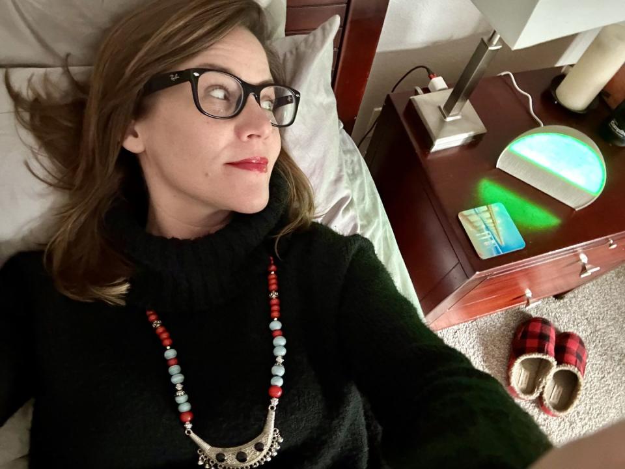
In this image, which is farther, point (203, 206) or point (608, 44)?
point (608, 44)

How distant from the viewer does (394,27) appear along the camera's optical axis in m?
1.28

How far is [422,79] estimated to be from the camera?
149 cm

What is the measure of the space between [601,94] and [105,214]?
133cm

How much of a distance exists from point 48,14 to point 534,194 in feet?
3.58

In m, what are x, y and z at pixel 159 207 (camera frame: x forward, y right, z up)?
(0.86, -0.30, 0.05)

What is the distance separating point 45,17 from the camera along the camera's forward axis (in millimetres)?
788

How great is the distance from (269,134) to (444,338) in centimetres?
109

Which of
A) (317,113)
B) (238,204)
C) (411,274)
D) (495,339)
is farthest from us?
(495,339)

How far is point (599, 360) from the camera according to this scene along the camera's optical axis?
5.20 feet

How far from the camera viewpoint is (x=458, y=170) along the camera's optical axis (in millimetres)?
1101

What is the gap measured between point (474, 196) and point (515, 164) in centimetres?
14

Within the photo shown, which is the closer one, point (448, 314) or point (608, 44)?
point (608, 44)

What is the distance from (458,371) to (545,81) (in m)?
1.07

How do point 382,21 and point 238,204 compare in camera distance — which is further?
point 382,21

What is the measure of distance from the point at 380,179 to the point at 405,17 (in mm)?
469

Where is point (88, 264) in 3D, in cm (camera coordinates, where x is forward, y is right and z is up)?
(83, -42, -6)

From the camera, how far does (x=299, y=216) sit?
0.87 meters

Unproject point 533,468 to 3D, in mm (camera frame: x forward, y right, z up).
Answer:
(355, 178, -188)

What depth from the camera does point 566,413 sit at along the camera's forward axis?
1462mm

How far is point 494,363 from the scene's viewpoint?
153 cm

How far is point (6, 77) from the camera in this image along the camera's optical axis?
81 centimetres

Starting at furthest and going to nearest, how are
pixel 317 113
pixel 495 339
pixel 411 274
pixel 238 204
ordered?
pixel 495 339 > pixel 411 274 > pixel 317 113 > pixel 238 204
